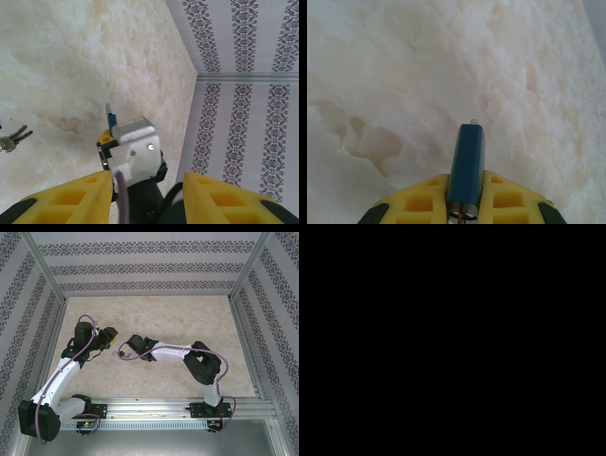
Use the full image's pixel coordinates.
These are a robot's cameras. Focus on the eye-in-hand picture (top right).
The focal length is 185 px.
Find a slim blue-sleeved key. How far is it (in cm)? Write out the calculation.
Location: (468, 154)
Opposite edges: (460, 213), (475, 124)
Size in the image = √((475 − 460)² + (213 − 124)²) = 90 px
Actual size ≈ 3.8 cm
Distance from the camera = focal length × actual size ÷ size in the image = 185 × 3.8 ÷ 90 = 7.8 cm
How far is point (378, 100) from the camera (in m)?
0.13
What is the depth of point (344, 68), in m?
0.12
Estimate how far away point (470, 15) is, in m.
0.18
